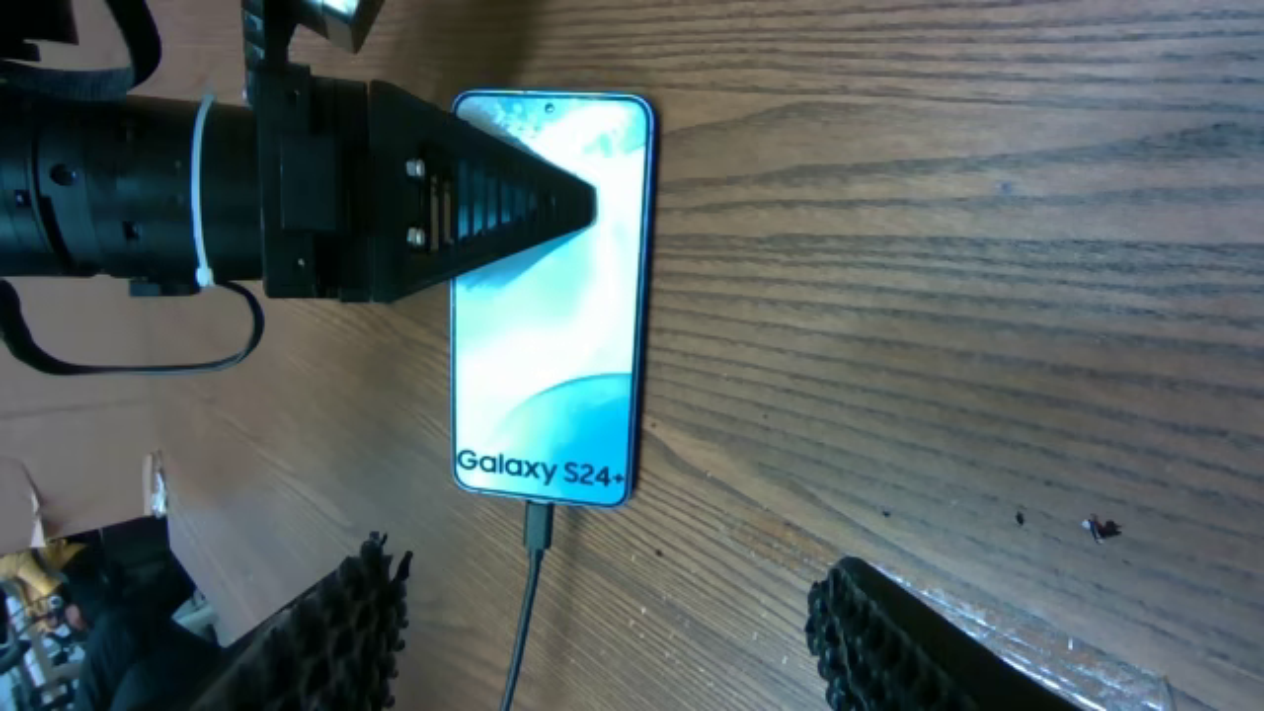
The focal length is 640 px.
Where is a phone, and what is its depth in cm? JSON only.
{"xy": [550, 305], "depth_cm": 24.9}
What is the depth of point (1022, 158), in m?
0.162
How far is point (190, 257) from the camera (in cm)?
18.8
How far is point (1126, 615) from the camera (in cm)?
16.1
